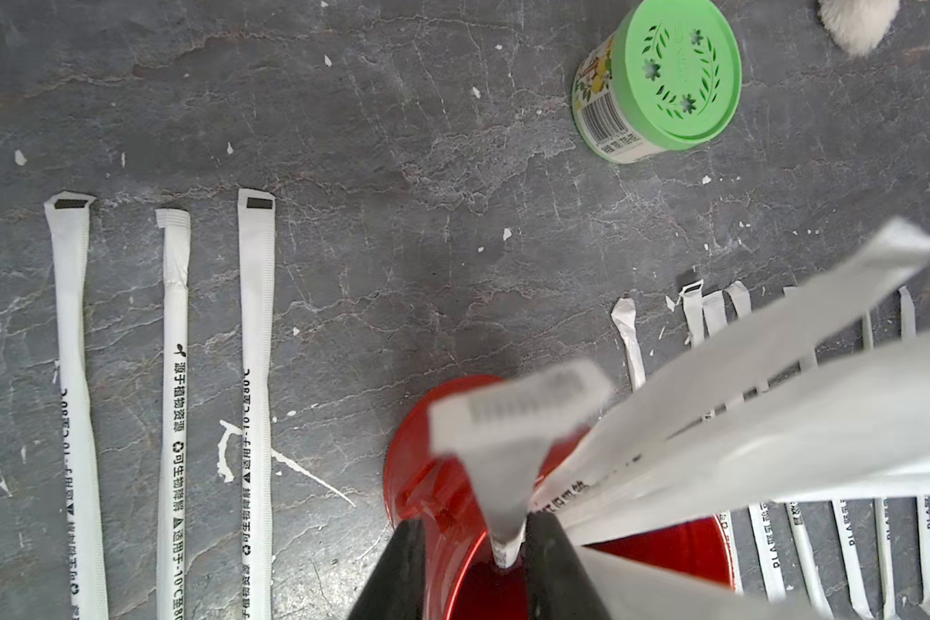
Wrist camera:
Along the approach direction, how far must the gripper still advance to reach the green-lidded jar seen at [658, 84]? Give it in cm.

16.5 cm

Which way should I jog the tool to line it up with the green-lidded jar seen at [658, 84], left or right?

right

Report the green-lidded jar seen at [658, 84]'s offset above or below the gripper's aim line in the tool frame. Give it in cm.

7.0 cm up

